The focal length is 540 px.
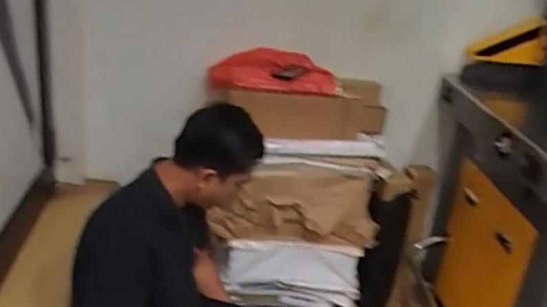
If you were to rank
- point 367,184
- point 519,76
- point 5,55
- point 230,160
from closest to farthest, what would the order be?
point 230,160, point 5,55, point 367,184, point 519,76

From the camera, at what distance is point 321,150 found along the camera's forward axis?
1694 millimetres

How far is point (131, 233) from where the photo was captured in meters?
1.20

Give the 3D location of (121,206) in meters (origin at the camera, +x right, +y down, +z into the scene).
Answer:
(-0.338, 0.119, 1.198)

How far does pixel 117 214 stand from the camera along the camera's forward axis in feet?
3.92

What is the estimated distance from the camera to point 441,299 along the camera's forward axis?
2.21 metres

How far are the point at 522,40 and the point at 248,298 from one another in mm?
1312

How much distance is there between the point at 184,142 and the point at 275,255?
2.557 ft

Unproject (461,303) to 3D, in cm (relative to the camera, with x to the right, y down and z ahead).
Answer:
(74.8, 59.5, 214.0)

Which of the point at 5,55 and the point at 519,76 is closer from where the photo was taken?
the point at 5,55

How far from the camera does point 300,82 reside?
180.7 cm

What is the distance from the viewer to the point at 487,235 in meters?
1.98

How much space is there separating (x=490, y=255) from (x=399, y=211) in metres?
0.40

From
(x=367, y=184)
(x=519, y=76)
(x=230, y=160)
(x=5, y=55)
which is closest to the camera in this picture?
(x=230, y=160)

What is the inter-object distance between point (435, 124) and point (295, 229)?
76.1 cm

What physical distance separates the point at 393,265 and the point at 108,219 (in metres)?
1.14

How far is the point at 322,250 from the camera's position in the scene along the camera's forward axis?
1849 mm

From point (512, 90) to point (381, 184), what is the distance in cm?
67.6

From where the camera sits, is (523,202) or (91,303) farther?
(523,202)

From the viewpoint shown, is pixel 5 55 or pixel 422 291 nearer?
pixel 5 55

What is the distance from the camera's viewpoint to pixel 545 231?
4.792 ft

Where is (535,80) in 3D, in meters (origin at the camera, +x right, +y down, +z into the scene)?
(0.992, -0.278, 2.041)

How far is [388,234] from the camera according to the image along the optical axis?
1918 mm
